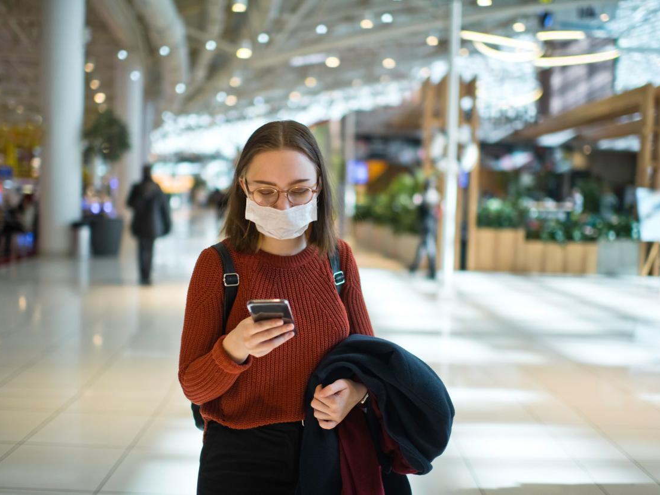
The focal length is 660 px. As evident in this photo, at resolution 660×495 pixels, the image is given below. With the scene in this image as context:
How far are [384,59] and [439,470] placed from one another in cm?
2599

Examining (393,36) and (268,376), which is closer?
(268,376)

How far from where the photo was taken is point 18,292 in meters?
8.34

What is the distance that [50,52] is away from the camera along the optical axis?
12547 mm

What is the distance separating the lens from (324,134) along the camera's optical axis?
49.3 feet

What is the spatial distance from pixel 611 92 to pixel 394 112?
8.50m

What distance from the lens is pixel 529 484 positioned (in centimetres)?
307

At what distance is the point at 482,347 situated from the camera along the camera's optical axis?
599cm

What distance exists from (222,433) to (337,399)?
1.14 ft

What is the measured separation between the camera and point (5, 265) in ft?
36.5

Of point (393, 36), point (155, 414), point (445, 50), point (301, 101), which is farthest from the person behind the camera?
point (301, 101)

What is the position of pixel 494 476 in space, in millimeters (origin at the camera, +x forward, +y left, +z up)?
(3140, -772, -1079)

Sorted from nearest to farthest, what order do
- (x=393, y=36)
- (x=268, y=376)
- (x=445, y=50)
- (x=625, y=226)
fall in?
(x=268, y=376) → (x=625, y=226) → (x=393, y=36) → (x=445, y=50)

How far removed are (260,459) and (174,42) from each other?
54.8 feet

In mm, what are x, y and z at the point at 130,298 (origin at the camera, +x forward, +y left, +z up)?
(8233, 2478, -628)

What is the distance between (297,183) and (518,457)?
238cm

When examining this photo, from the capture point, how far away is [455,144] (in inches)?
392

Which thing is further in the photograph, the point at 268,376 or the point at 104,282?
the point at 104,282

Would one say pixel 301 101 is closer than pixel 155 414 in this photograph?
No

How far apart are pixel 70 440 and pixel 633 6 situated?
529 inches

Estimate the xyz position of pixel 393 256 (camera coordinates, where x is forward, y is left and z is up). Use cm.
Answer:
(1554, -149, -20)

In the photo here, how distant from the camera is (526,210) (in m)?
12.8

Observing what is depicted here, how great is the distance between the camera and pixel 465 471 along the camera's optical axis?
3191 mm
